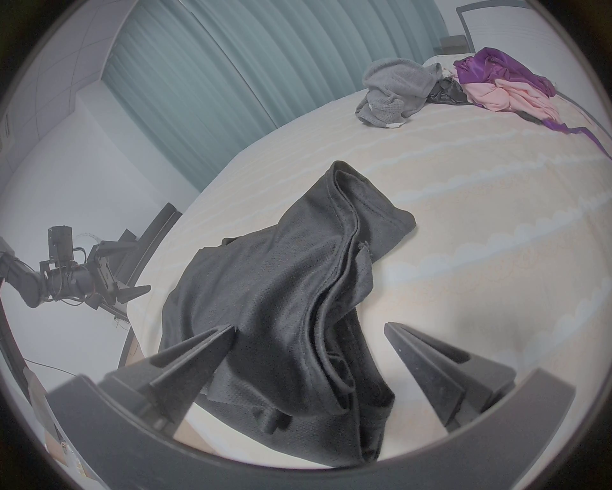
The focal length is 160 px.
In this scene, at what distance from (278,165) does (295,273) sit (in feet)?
1.183

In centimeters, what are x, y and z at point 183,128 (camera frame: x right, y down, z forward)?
(-143.9, -137.7, 141.0)

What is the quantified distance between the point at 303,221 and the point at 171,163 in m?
2.818

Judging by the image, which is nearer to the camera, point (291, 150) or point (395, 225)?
point (395, 225)

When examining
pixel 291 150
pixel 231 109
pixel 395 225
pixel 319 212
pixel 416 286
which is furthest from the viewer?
pixel 231 109

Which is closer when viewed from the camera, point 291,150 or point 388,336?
point 388,336

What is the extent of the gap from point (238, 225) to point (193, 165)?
2.347 meters

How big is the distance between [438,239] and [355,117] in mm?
440

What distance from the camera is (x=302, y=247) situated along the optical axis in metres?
0.140

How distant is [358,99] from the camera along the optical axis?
56.1cm

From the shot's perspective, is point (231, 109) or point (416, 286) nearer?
point (416, 286)

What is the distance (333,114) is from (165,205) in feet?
7.783

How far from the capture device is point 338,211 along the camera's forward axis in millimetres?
130

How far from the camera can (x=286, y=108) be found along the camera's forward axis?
1213 mm

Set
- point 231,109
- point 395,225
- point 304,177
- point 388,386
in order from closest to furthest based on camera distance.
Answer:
point 388,386 → point 395,225 → point 304,177 → point 231,109

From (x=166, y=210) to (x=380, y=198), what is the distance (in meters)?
2.588

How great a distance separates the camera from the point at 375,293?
110mm

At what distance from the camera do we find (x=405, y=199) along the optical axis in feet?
0.470

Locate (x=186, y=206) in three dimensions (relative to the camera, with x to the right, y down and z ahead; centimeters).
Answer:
(-172.8, -56.5, 203.9)

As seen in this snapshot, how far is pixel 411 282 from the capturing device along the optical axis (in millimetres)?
101

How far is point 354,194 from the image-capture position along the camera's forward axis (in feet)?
0.438

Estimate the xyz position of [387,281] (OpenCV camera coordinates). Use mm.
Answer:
(59, 26, 110)

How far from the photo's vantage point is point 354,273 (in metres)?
0.100
